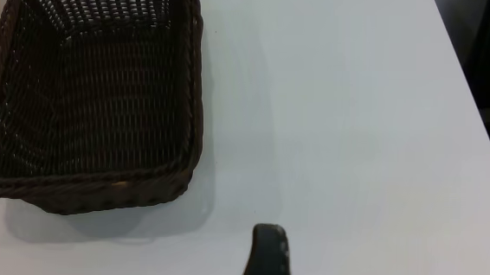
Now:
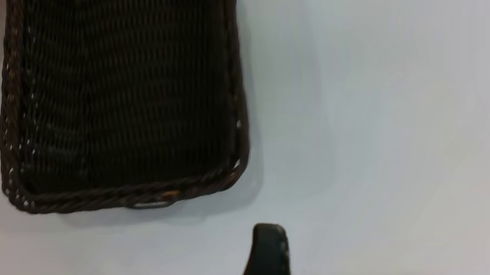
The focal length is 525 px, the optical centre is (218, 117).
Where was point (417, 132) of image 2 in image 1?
[358, 170]
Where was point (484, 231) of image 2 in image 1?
[419, 260]
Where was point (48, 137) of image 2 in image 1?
[13, 143]
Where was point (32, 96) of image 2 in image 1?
[6, 104]
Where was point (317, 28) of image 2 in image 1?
[273, 81]
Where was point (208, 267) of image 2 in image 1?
out of view
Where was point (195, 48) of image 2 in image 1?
[162, 89]
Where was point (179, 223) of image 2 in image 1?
[129, 240]
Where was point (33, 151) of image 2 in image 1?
out of view
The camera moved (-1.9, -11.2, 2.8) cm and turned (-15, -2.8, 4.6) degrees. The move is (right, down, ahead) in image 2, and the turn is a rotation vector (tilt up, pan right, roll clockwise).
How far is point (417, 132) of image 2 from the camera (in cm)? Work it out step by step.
Match in image 1: (358, 170)
Lens distortion: small
Corrected for the turn = (358, 170) rotated by (15, 2.8, -4.6) degrees = (386, 19)
Disparity in y = 19 - 132 = -113 px
Pixels from centre = 19 - 117 = -98 px
Depth = (focal length · move down - pixels from centre · move ahead) / disparity = (525 · (-11.2) - (-98) · 2.8) / (-113) = (-5880 - (-274.4)) / (-113) = -5605.6 / (-113) = 49.6 cm
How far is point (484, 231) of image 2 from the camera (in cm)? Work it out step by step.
Match in image 1: (419, 260)
Lens distortion: small
Corrected for the turn = (419, 260) rotated by (15, 2.8, -4.6) degrees = (447, 103)
Disparity in y = 103 - 231 = -128 px
Pixels from centre = 103 - 117 = -14 px
Depth = (focal length · move down - pixels from centre · move ahead) / disparity = (525 · (-11.2) - (-14) · 2.8) / (-128) = (-5880 - (-39.2)) / (-128) = -5840.8 / (-128) = 45.6 cm
